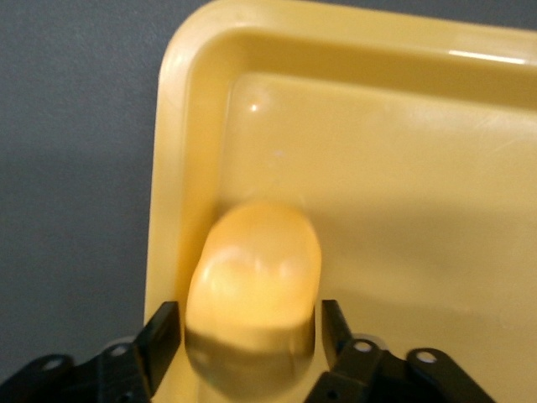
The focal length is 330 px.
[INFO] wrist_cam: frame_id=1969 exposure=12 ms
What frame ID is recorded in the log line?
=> Frame ID 1969
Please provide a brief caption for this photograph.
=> Rounded object in a yellow tray
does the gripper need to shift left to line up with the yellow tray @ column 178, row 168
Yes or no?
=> Yes.
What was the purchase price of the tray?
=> The price of the tray cannot be determined from the photograph.
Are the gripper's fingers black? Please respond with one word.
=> Yes
